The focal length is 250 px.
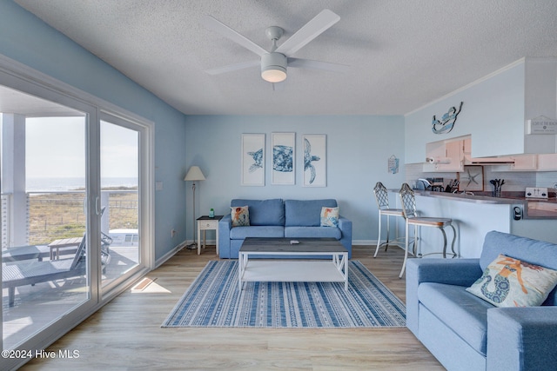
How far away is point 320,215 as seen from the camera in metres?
4.45

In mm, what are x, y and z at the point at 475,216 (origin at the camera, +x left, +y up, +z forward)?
(-2235, -355, 2889)

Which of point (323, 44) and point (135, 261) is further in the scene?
point (135, 261)

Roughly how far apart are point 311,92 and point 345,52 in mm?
1118

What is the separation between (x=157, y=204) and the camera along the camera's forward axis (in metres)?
3.69

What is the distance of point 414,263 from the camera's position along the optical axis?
2051mm

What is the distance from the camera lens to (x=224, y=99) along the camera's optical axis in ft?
12.5

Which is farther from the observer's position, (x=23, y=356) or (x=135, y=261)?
(x=135, y=261)

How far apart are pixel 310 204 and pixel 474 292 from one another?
2.91 m

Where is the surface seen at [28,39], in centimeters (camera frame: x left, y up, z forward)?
(176, 103, 179)

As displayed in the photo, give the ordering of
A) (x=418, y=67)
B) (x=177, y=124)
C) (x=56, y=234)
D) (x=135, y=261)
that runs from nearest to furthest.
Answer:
(x=56, y=234) → (x=418, y=67) → (x=135, y=261) → (x=177, y=124)

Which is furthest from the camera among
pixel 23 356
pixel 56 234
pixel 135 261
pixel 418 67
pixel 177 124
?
pixel 177 124

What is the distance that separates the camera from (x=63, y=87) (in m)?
2.04

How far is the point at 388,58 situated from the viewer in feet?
8.18

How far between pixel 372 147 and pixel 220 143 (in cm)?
286

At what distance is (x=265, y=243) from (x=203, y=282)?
0.89 metres

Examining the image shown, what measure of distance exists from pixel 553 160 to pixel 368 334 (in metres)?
4.08

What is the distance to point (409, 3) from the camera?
1.70m

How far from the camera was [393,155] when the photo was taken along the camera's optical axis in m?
4.82

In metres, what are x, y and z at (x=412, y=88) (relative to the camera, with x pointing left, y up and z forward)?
(-1.76, 1.28, 3.34)

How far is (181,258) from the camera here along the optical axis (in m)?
4.05

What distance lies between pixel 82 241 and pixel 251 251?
63.7 inches

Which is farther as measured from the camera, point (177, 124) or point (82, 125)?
point (177, 124)
